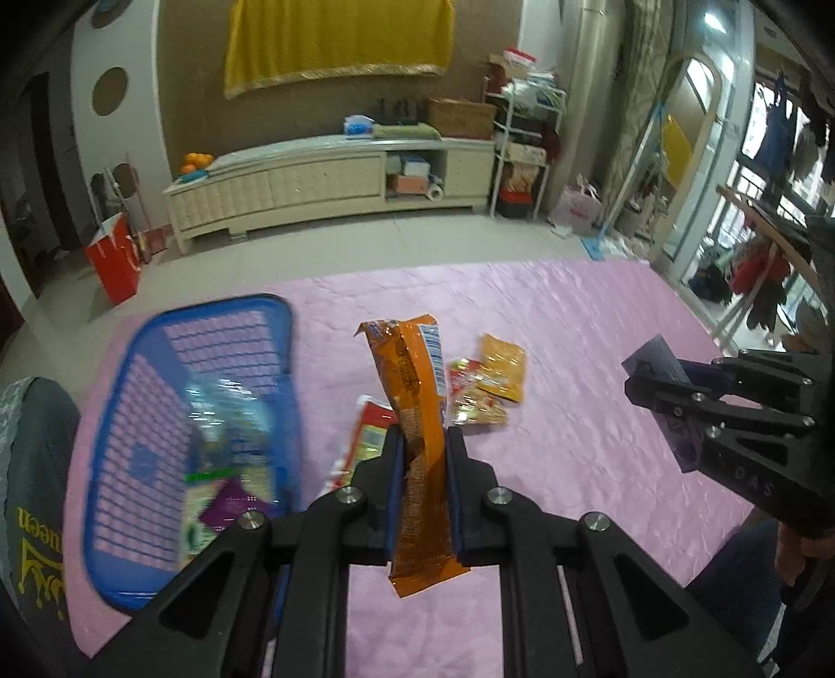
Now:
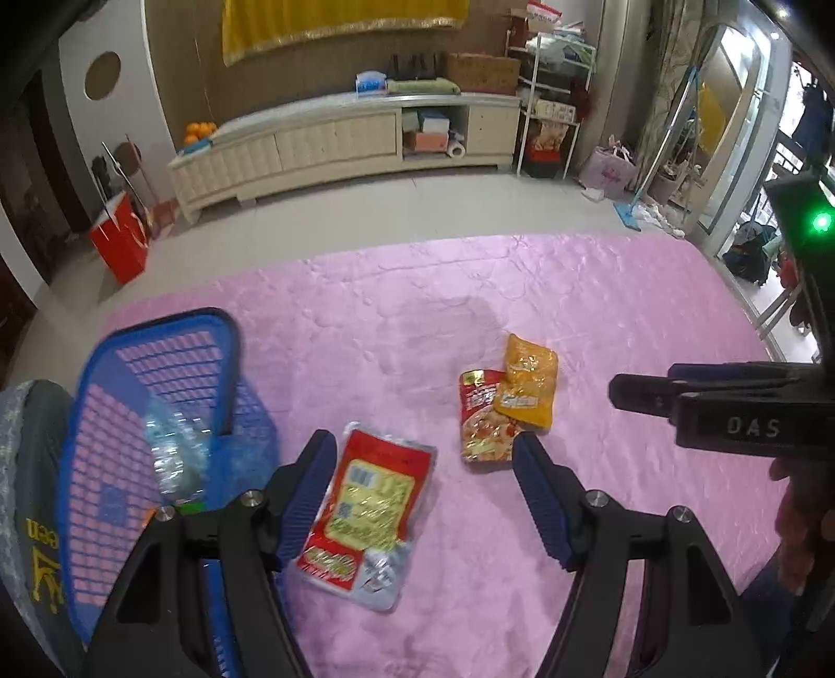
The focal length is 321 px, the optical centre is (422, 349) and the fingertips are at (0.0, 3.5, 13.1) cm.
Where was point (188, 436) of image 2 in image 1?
[237, 400]
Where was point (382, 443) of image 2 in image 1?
[390, 412]
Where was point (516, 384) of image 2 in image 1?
[493, 370]
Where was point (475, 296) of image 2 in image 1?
[456, 308]
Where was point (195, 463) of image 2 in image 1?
[239, 422]
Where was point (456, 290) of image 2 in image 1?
[441, 303]
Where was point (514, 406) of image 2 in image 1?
[493, 385]
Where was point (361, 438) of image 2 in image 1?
[372, 408]
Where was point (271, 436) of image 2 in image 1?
[296, 408]
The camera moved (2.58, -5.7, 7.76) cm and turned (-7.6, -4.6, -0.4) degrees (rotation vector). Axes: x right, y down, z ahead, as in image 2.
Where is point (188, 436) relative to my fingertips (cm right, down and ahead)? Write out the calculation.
In image 1: (237, 400)
Lens distortion: too large to triangulate
Depth by eye ≈ 18.2 cm
Right of the camera ≈ -17.1 cm
Down from the camera ≈ 6.4 cm
From the fingertips = (right, down, depth) - fingertips = (-17.1, 6.4, 18.2) - (0.0, 3.5, 13.1) = (-17.1, 2.9, 5.1) cm
If I closed now, would that point be between the fingertips? no
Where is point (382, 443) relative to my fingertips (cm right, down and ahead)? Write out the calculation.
In image 1: (390, 412)
Lens distortion: small
Corrected for the turn = (390, 412) rotated by (7.6, 4.6, 0.4) degrees = (416, 368)
Shift in y = 368 - 443 = -75 px
Pixels from centre = 368 - 349 = 19 px
Depth = (focal length × move down - pixels from centre × move ahead) / shift = (321 × (-5.7) - 19 × 7.76) / (-75) = (-1829.7 - 147.44) / (-75) = -1977.14 / (-75) = 26.4 cm
Right of the camera ≈ -3.4 cm
Down from the camera ≈ 8.0 cm
From the fingertips = (right, down, depth) - fingertips = (-3.4, 8.0, 26.4) - (0.0, 3.5, 13.1) = (-3.4, 4.5, 13.3) cm
If I closed now, would that point be between the fingertips? no
